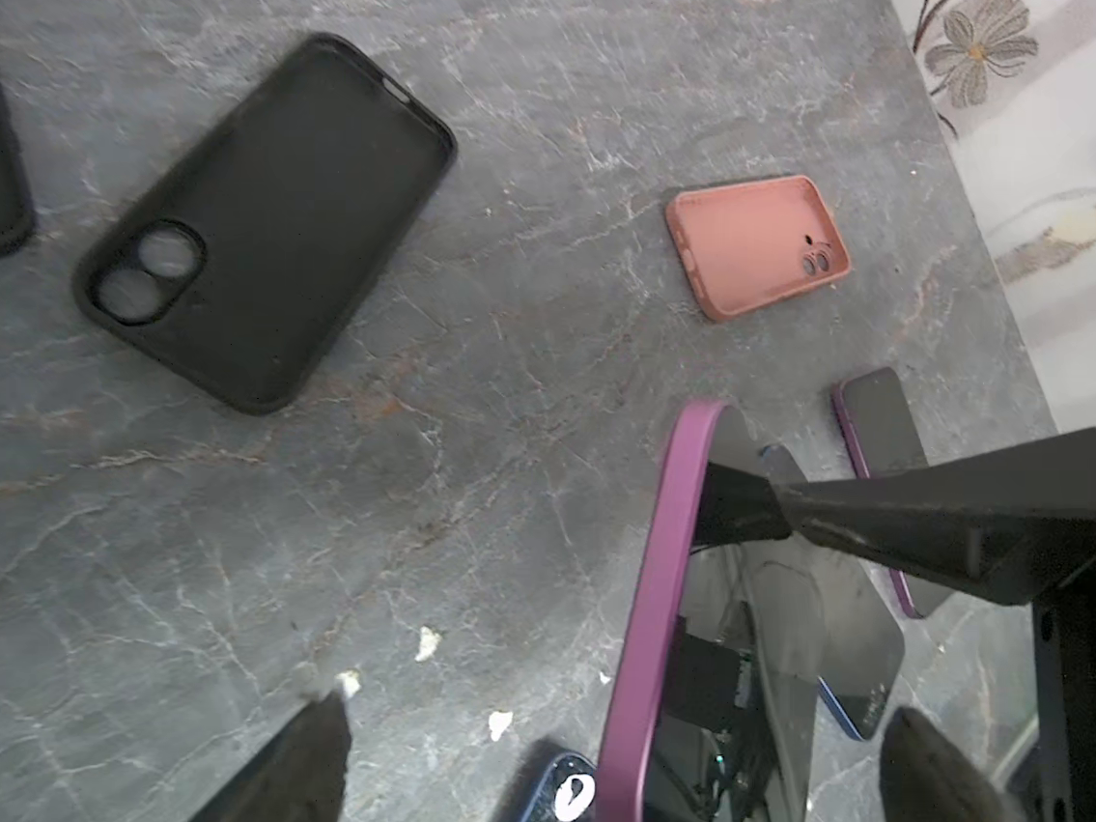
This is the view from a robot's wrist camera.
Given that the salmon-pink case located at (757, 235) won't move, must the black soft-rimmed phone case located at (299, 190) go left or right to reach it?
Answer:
right
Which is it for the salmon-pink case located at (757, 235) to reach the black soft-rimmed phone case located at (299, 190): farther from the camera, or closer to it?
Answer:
closer
